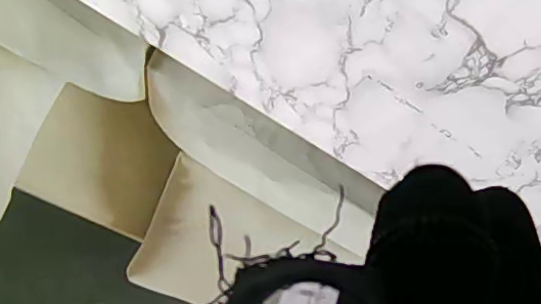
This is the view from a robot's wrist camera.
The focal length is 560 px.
Of point column 200, row 125 and point column 390, row 32, which one is farther from the camera? Answer in a sentence.
Point column 200, row 125 is farther.
